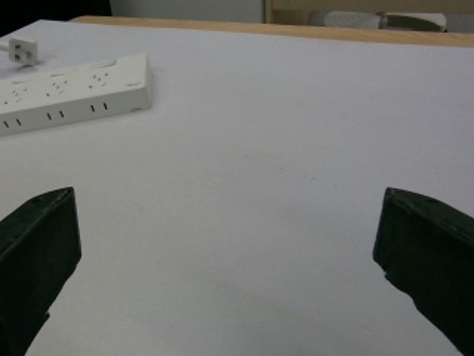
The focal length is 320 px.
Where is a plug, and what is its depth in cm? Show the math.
Pixel: (22, 46)
Endpoints: (23, 37), (23, 64)
Size in pixels = 64 - 37 = 27 px
Actual size ≈ 3.5 cm
Distance = focal length · actual size / size in pixels = 320 · 3.5 / 27 = 41.5 cm
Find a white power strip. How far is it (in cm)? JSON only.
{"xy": [99, 89], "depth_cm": 31.1}
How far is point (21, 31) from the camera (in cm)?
60.6
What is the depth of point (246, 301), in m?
0.160
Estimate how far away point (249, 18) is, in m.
1.454
